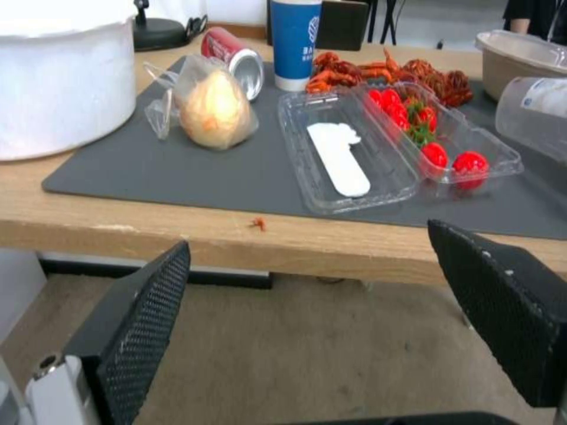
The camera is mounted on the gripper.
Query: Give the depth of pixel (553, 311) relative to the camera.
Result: approximately 0.067 m
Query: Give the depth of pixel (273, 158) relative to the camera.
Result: approximately 0.308 m
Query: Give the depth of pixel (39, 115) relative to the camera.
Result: approximately 0.264 m
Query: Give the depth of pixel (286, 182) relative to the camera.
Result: approximately 0.278 m
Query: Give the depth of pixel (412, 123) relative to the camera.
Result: approximately 0.348 m
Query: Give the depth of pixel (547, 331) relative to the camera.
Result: approximately 0.067 m
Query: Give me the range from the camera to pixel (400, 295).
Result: approximately 1.214 m
